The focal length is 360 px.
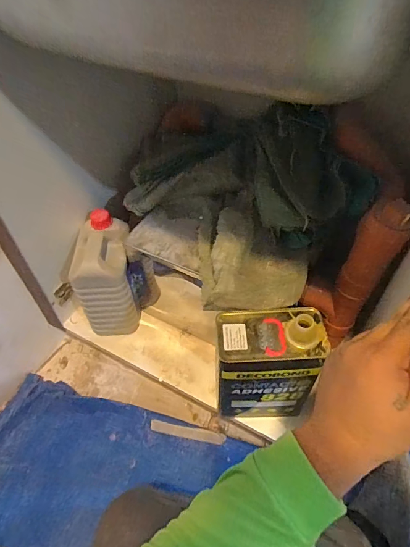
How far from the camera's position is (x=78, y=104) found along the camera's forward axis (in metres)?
0.715

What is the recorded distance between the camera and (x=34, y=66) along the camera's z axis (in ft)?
1.983

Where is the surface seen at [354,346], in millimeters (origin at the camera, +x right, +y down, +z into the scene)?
(115, 56, 279)

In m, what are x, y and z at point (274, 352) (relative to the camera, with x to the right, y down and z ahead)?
(0.103, 0.118, 0.535)

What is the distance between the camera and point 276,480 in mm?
273

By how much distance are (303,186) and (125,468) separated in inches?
26.48

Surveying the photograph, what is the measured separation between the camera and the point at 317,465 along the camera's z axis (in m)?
0.268

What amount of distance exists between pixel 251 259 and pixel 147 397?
467 mm

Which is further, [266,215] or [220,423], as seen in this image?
[220,423]

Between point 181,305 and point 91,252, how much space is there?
278 mm

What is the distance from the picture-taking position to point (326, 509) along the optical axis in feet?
0.871

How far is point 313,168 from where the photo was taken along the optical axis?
26.72 inches

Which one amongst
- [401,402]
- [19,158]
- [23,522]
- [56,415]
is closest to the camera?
[401,402]

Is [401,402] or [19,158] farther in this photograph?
[19,158]

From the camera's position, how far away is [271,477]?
276 mm

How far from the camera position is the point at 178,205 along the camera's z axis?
2.360 ft

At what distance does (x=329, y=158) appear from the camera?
67.2cm

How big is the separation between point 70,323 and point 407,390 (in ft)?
2.500

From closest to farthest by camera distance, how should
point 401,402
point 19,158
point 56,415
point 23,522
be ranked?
point 401,402, point 19,158, point 23,522, point 56,415

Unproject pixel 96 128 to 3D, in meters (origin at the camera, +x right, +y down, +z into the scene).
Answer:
(-0.230, -0.309, 0.767)

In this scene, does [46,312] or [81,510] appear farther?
[46,312]

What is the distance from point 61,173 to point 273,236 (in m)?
0.447

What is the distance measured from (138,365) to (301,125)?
587 mm
